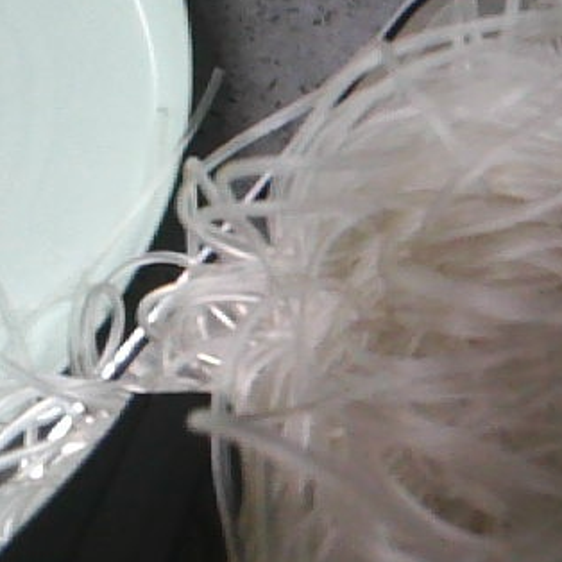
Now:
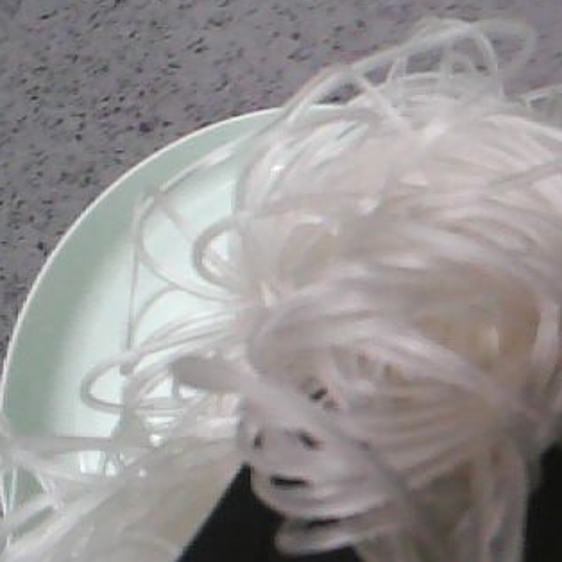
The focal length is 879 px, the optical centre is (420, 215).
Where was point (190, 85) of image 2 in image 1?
out of view
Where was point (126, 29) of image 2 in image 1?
out of view
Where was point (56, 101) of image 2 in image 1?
out of view
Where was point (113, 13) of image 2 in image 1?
out of view
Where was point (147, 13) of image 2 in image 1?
out of view
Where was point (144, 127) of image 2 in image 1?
out of view
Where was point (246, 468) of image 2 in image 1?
on the gripper
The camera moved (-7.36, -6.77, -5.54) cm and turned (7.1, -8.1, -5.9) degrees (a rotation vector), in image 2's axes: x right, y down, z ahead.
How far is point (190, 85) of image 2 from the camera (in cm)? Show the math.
Match in image 1: out of view, so can't triangulate
Depth by eye ≈ 32.4 cm
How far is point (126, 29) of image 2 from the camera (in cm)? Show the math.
Match in image 1: out of view, so can't triangulate
Depth by eye ≈ 33.5 cm
